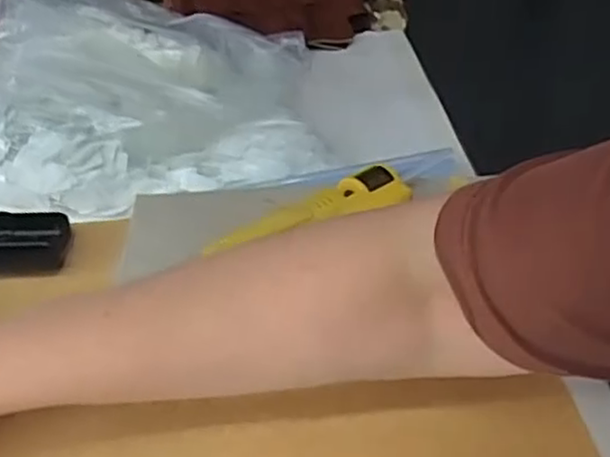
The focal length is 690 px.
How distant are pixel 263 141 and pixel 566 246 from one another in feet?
1.52

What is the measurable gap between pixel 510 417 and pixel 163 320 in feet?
0.67

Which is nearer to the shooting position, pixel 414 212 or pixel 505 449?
pixel 414 212

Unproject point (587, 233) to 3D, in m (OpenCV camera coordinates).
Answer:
(0.101, 0.002, 0.239)

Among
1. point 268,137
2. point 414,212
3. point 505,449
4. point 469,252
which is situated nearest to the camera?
point 469,252

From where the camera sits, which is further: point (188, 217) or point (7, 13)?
point (7, 13)

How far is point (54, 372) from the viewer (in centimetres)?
31.1

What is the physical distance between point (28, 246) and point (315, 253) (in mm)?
288

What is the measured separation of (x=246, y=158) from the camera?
0.67 metres

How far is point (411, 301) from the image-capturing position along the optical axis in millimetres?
306

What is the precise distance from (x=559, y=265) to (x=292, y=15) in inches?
30.75

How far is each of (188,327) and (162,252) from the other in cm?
21.7

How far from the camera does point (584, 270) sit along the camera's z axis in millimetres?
242

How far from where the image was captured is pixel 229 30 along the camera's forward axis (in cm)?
75.9

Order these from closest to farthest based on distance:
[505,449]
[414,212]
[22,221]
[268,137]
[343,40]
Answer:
[414,212], [505,449], [22,221], [268,137], [343,40]

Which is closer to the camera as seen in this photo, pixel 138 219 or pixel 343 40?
pixel 138 219

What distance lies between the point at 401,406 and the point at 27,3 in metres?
0.60

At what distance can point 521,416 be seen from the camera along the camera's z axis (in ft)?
1.26

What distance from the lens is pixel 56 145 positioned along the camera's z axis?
0.64 m

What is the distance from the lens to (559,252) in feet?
0.82

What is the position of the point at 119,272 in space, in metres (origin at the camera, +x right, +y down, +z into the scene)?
(-0.131, 0.031, 0.502)

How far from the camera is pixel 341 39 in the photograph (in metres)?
0.96

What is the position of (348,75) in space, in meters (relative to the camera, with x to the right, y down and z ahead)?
(0.057, -0.197, 0.886)
